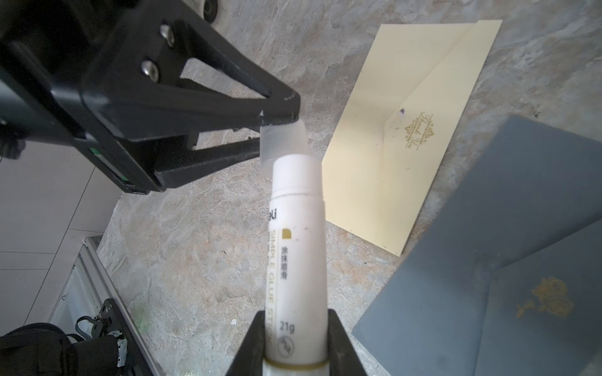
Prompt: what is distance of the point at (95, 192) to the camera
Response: about 49.7 cm

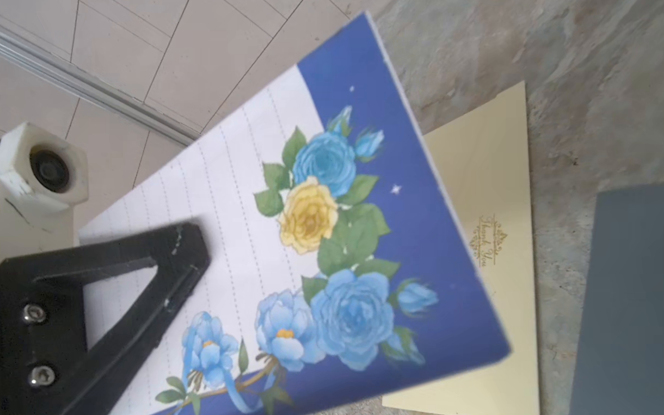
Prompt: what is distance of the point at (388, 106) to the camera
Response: about 9.7 cm

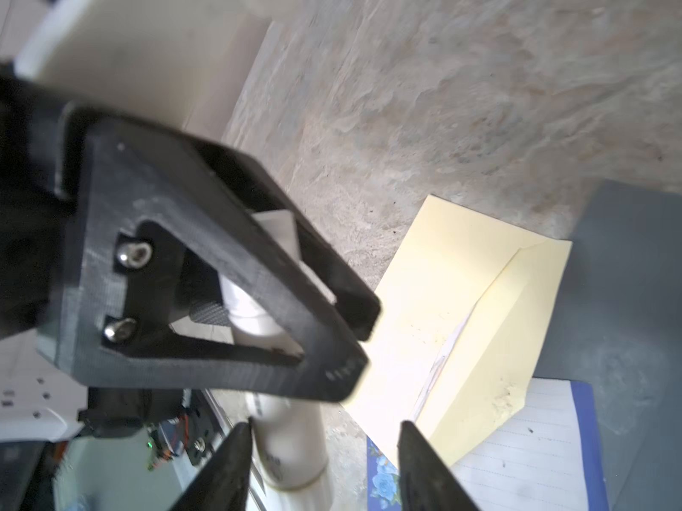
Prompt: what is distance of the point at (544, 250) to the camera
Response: about 23.9 cm

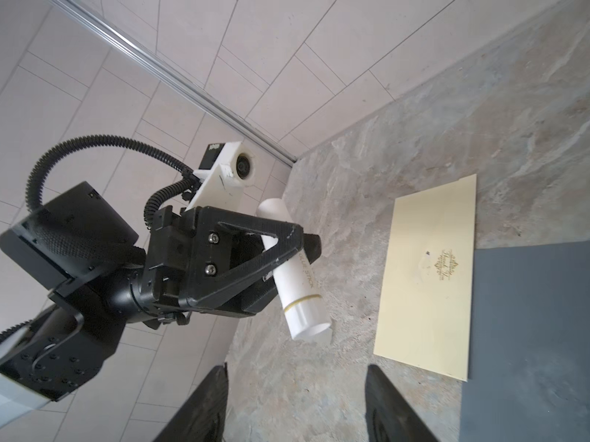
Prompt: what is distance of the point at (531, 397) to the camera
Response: about 19.1 cm

